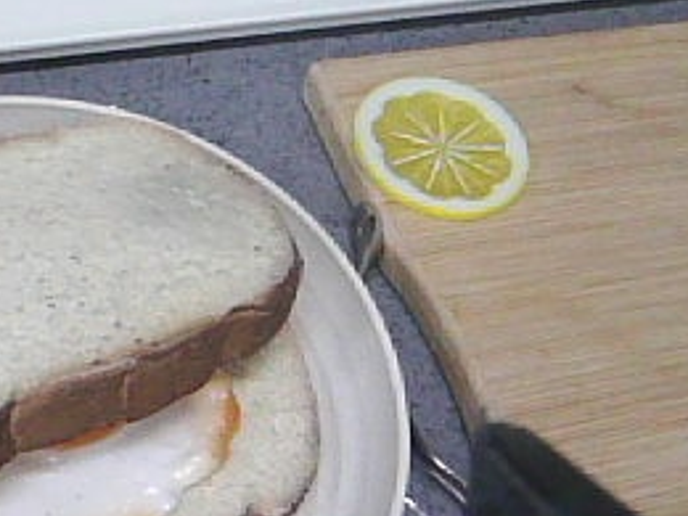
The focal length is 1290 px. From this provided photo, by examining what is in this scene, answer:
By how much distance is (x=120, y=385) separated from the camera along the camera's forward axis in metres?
0.306

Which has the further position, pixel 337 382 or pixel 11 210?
pixel 337 382

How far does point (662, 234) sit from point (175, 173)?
164 mm

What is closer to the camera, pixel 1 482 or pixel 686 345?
pixel 1 482

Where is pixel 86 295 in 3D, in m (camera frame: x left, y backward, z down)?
(0.065, -0.321, 0.009)

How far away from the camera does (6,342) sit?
0.994ft

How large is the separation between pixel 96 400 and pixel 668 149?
9.46 inches

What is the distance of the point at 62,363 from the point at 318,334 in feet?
0.303

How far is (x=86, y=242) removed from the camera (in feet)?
1.108

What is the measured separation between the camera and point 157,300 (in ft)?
1.065

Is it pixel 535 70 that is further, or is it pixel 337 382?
pixel 535 70

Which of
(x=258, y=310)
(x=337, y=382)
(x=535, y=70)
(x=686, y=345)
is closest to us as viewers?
(x=258, y=310)

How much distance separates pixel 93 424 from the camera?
1.015 feet

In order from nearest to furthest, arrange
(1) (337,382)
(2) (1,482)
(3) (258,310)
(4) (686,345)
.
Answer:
(2) (1,482), (3) (258,310), (1) (337,382), (4) (686,345)

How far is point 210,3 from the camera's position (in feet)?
1.542

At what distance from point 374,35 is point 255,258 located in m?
0.162

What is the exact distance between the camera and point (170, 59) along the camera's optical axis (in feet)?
1.470

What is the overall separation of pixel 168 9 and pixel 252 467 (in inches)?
7.64

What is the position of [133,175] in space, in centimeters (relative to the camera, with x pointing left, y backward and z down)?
(6.0, -36.7, -2.3)

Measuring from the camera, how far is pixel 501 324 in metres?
0.392

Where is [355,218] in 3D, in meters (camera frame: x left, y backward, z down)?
(-0.004, -0.415, -0.013)

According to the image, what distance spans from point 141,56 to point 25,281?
14.7 centimetres

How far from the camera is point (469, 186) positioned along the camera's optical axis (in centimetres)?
41.9
